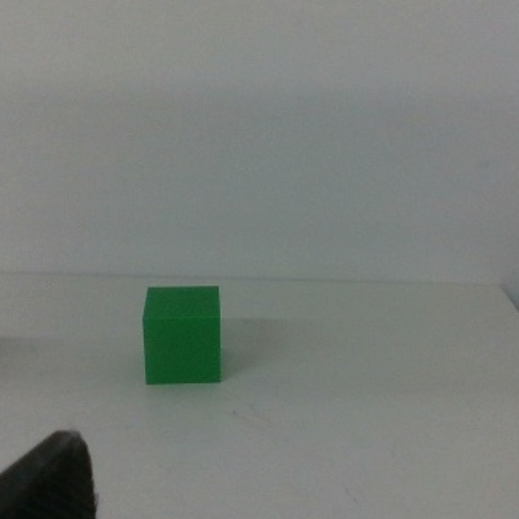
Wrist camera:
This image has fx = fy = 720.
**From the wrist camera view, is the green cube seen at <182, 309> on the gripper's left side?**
yes

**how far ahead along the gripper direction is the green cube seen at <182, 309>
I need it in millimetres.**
353 millimeters from the fingertips.

